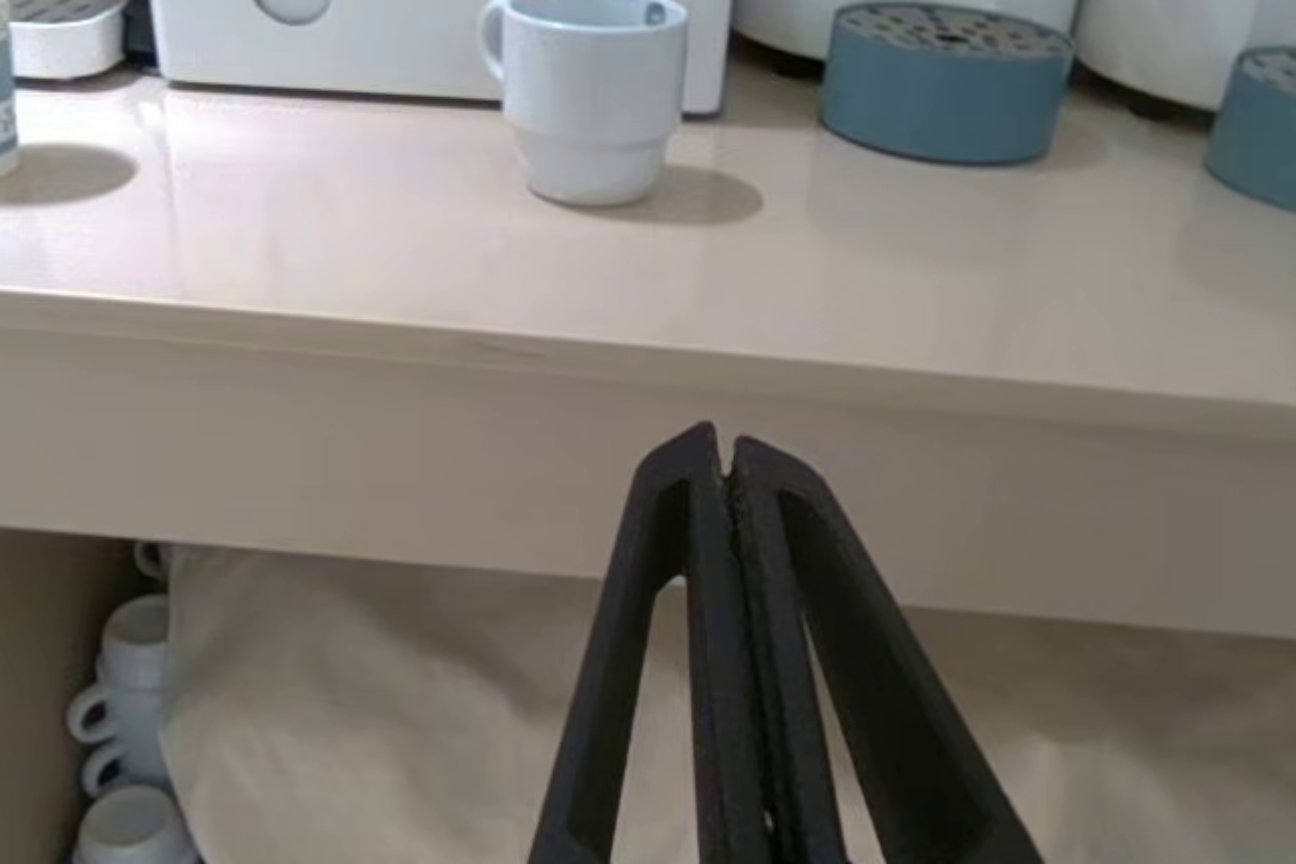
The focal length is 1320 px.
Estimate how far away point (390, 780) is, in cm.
73.9
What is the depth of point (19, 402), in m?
0.477
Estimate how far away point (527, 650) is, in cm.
76.4
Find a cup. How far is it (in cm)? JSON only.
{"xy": [587, 47], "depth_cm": 50.5}
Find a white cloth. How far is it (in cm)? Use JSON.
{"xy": [374, 680], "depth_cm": 75.3}
